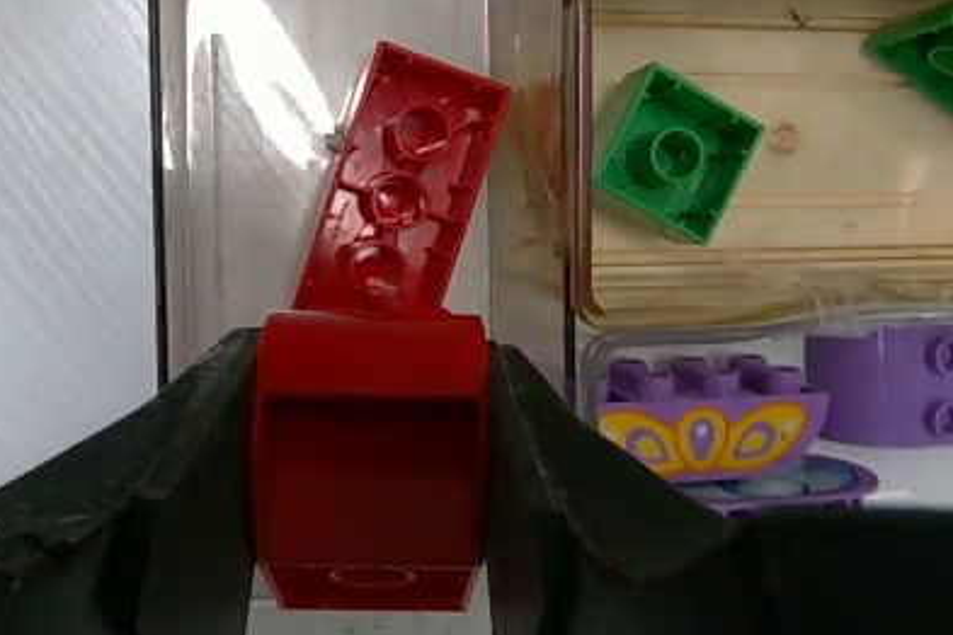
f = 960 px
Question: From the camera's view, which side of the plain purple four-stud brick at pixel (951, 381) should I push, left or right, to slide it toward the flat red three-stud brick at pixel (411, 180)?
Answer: Right.

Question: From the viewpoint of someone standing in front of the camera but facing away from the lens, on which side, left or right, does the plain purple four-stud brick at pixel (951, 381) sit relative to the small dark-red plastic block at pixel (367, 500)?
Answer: Right.

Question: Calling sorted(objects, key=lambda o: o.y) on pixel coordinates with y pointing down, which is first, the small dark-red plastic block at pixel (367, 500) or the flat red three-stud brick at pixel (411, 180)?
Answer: The flat red three-stud brick.

